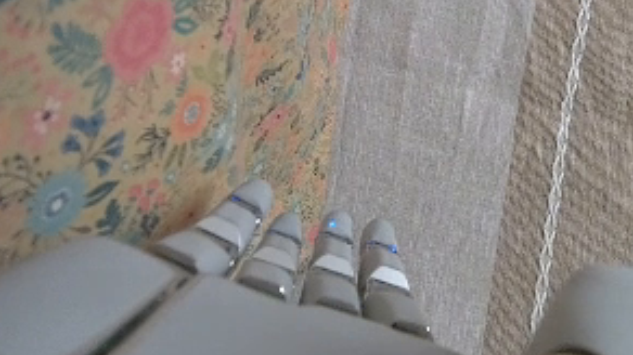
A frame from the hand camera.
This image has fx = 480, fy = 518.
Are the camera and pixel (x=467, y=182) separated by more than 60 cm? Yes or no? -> No
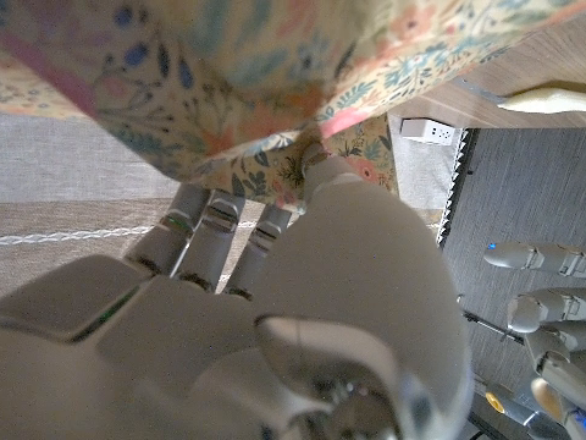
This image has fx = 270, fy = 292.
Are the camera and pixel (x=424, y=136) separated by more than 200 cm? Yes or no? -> No
